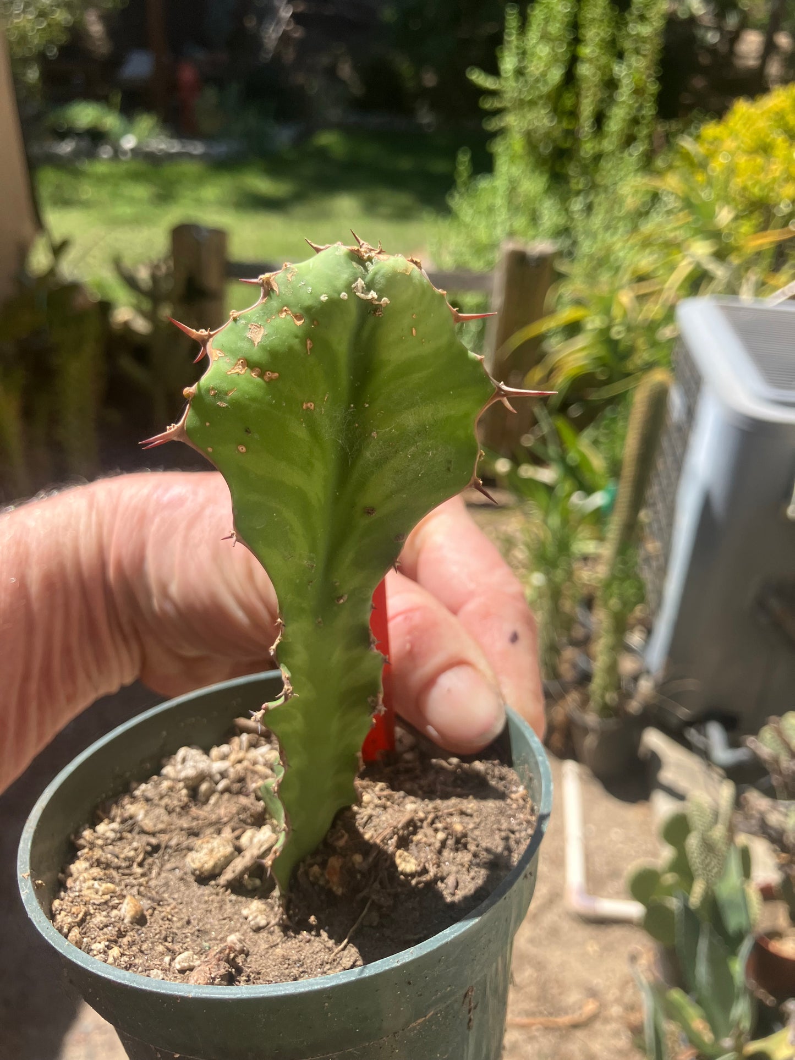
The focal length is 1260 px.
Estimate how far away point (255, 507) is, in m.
0.250
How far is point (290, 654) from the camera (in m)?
0.265
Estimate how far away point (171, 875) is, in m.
0.298
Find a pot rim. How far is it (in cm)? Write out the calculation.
Pixel: (259, 988)
Edge pixels: (21, 895), (535, 856)
Apparent span = √((535 - 21)² + (895 - 856)²) = 515 px
Real span ≈ 10.3 cm
Depth = focal length · real span / apparent span = 1260 · 10.3 / 515 = 25.2 cm
